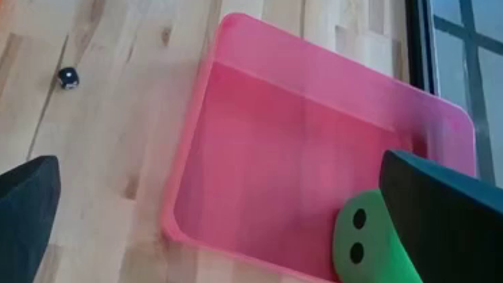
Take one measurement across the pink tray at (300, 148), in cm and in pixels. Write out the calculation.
Real size ≈ 18.9 cm
Edge pixels: (274, 268), (361, 65)
Size in pixels = √((361 - 274)² + (268 - 65)²) = 221 px
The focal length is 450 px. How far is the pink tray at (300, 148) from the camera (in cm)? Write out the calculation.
Distance from the camera = focal length × real size / size in pixels = 450 × 18.9 / 221 = 38.5 cm
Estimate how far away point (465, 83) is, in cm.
180.3
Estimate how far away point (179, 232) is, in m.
0.288
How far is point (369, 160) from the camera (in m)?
0.434
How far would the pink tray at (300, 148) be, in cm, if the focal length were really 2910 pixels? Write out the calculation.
Distance from the camera = focal length × real size / size in pixels = 2910 × 18.9 / 221 = 248.9 cm
